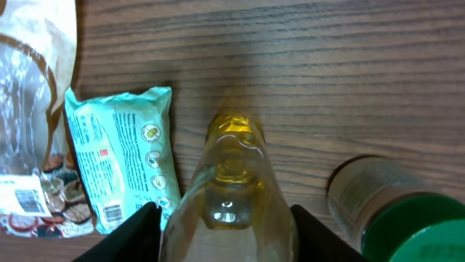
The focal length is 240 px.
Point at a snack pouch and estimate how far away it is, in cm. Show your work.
Position in the image: (118, 123)
Endpoints: (78, 162), (171, 155)
Span in pixels = sqrt((171 - 78)^2 + (162 - 155)^2) = 93 px
Real span ≈ 6.8 cm
Distance = focal length * real span / span in pixels = 240 * 6.8 / 93 = 17.5 cm
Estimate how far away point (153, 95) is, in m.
0.160
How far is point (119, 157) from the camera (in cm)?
17.4
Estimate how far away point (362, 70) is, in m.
0.174
